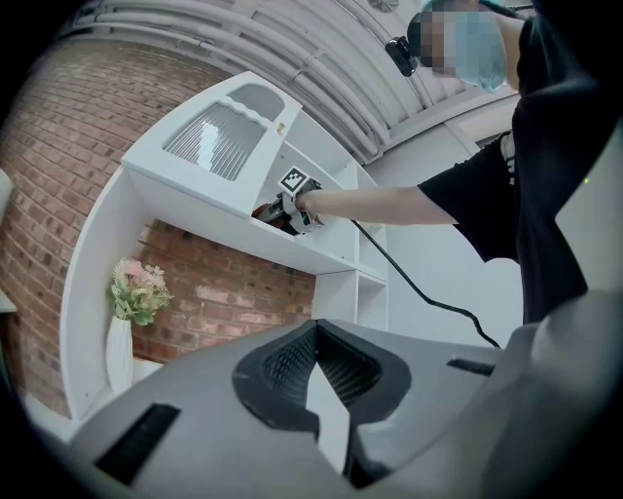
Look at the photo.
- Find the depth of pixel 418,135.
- 117.0 cm
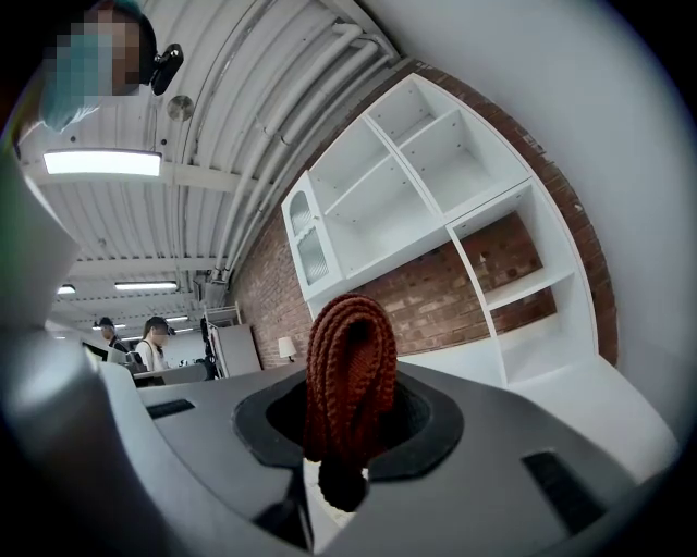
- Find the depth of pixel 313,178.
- 81.3 cm
